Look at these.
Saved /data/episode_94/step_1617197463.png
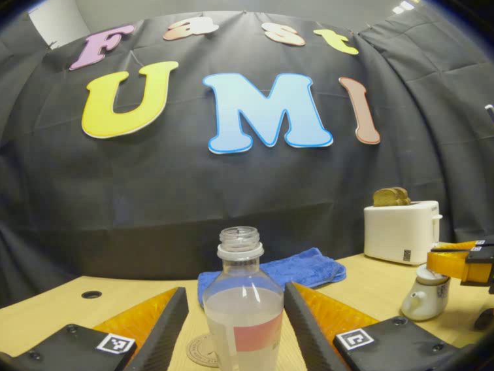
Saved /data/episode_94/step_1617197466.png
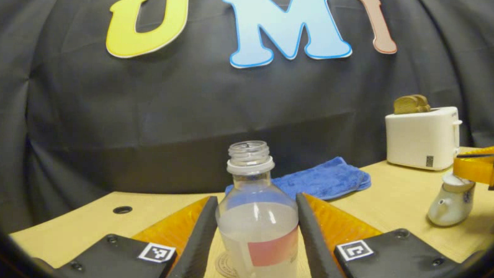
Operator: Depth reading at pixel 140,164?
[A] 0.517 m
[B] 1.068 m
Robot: A
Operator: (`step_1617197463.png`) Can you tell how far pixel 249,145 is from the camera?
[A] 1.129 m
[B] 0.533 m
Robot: B
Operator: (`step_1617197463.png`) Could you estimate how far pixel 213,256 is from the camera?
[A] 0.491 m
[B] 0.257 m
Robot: A
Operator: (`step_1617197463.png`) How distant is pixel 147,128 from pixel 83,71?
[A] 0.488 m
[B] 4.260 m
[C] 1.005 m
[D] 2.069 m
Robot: A
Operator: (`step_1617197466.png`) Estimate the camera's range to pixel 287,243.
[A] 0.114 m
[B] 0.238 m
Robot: A
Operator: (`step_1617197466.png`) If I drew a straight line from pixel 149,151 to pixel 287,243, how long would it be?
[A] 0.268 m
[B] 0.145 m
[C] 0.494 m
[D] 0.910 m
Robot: C
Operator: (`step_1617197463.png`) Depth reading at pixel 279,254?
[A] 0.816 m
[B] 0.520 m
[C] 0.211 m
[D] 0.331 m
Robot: B
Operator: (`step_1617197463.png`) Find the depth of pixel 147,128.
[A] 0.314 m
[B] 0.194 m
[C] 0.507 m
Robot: C
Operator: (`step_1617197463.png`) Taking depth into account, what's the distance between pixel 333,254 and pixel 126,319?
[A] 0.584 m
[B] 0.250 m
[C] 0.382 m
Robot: A
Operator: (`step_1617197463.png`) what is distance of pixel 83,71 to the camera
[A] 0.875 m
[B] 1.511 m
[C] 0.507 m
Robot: C
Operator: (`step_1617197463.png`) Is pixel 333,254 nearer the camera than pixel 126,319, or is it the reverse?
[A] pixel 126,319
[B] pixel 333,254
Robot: A
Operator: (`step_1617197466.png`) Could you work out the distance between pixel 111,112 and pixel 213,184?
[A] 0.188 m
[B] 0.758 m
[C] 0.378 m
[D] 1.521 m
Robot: C
